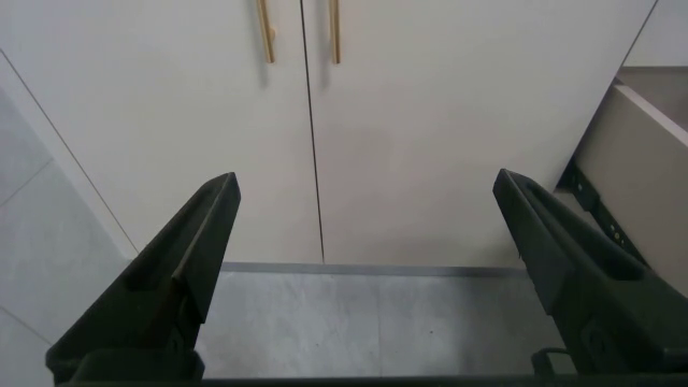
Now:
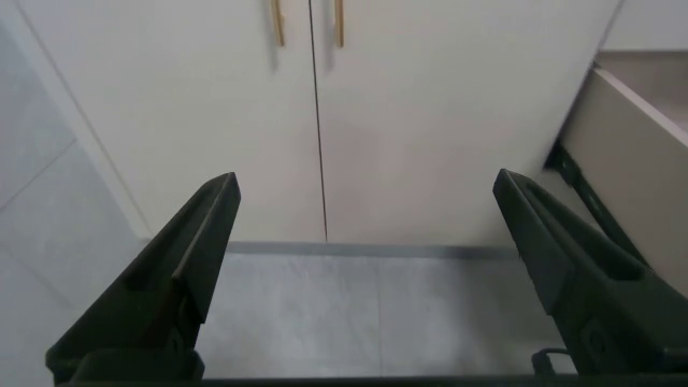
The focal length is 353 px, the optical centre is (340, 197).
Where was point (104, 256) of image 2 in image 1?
[86, 281]
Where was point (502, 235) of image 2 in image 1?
[510, 255]
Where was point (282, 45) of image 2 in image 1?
[271, 61]
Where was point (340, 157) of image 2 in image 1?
[337, 177]
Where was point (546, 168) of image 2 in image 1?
[559, 188]
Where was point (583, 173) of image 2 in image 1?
[601, 197]
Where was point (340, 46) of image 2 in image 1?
[336, 62]
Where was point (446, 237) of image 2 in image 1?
[450, 256]
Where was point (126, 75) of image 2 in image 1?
[102, 92]
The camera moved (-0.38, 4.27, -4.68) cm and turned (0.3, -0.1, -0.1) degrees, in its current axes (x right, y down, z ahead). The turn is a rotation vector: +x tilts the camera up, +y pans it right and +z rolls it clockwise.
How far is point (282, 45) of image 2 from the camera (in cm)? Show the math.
Same point in image 1: (271, 61)
Lens distortion: small
With the camera's turn undone = (271, 61) rotated by (-0.3, 0.1, 0.1) degrees = (272, 63)
Shift in y = 63 - 45 = 18 px
Pixels from centre = 63 - 197 = -134 px
Depth = (focal length * move down - pixels from centre * move ahead) / shift = (353 * 4.27 - (-134) * (-4.68)) / 18 = (1507.31 - 627.12) / 18 = 880.19 / 18 = 48.9 cm
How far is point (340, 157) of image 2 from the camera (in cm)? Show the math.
Same point in image 1: (337, 177)
Lens distortion: small
With the camera's turn undone = (337, 177) rotated by (-0.3, 0.1, 0.1) degrees = (338, 179)
Shift in y = 179 - 157 = 22 px
Pixels from centre = 179 - 197 = -18 px
Depth = (focal length * move down - pixels from centre * move ahead) / shift = (353 * 4.27 - (-18) * (-4.68)) / 22 = (1507.31 - 84.24) / 22 = 1423.07 / 22 = 64.7 cm
